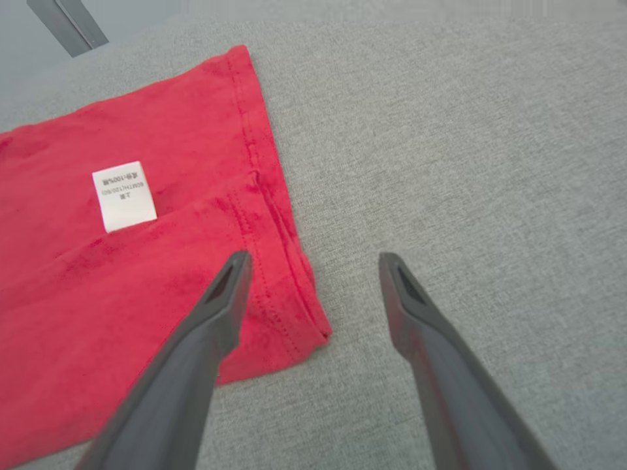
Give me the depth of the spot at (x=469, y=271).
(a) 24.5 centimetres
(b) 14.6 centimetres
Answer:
(b) 14.6 centimetres
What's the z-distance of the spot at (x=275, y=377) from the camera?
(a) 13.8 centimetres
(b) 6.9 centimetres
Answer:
(a) 13.8 centimetres
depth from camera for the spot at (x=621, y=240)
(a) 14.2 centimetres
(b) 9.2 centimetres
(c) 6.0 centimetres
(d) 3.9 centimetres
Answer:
(a) 14.2 centimetres
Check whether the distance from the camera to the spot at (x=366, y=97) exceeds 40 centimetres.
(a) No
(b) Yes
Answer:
(a) No
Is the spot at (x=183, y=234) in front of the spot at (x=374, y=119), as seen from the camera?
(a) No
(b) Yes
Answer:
(b) Yes
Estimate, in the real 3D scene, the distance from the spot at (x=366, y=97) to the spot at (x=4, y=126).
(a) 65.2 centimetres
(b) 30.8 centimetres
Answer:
(b) 30.8 centimetres
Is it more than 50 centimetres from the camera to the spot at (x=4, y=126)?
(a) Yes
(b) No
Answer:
(b) No
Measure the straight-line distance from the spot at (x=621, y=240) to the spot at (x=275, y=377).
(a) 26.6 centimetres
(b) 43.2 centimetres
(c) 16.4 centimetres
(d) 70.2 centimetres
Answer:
(c) 16.4 centimetres
